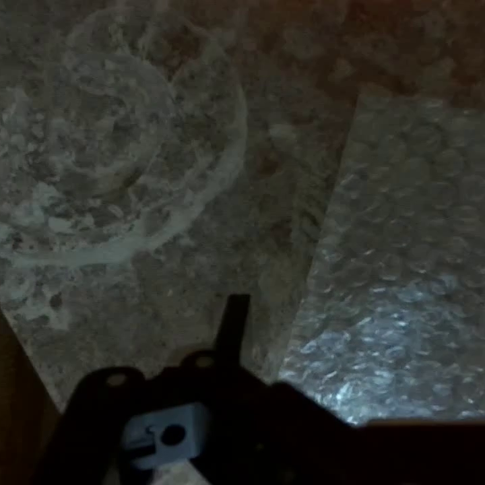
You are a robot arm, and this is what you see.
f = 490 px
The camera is 19.3cm above the table.
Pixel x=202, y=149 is 0.0cm above the table.
